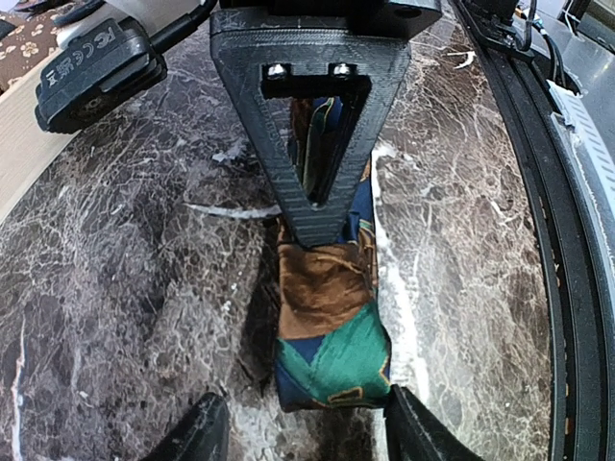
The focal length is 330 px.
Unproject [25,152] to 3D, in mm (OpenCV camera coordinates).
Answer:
(-148, -43, 132)

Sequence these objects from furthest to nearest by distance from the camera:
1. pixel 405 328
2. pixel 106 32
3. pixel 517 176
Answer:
pixel 517 176, pixel 405 328, pixel 106 32

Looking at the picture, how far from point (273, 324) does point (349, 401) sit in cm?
4.4

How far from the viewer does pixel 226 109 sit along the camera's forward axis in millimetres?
178

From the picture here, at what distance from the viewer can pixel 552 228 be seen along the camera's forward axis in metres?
0.154

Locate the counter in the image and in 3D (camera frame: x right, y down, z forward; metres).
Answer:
(126, 289), at (-0.072, 0.024, 0.122)

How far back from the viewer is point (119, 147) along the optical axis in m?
0.160

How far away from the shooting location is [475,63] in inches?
9.33

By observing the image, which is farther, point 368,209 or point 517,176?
point 517,176

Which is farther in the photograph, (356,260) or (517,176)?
(517,176)

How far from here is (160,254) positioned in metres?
0.131

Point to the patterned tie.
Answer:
(327, 351)

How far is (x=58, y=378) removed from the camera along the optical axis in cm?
10.0

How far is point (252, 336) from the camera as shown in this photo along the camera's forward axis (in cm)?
11.8

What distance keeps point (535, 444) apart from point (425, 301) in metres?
0.087

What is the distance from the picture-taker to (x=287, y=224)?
0.123m

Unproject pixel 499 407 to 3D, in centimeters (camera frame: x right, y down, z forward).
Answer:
(8.3, 7.3, 10.6)

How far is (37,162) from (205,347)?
143mm

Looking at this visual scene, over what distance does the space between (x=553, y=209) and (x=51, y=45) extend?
0.309 m
